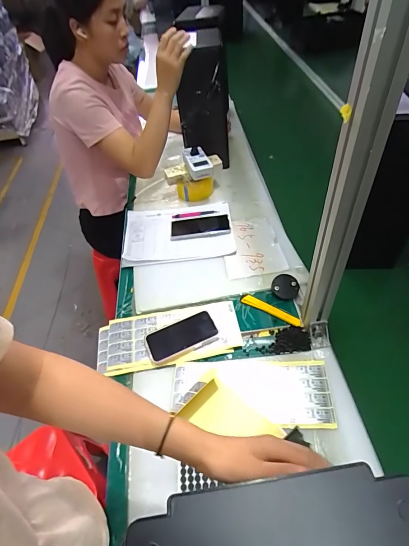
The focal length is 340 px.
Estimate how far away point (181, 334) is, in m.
0.700
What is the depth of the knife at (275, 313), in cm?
72.6
